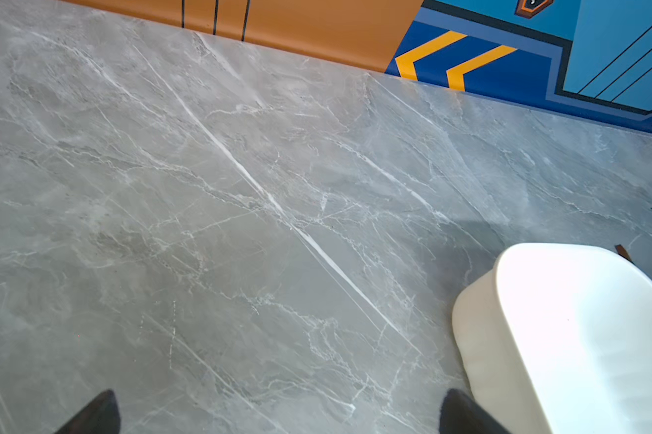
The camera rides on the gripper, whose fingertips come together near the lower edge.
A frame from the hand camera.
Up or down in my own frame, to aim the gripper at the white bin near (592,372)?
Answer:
down
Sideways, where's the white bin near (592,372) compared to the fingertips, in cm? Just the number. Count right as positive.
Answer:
26.5
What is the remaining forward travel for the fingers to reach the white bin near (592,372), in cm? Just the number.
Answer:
13.5
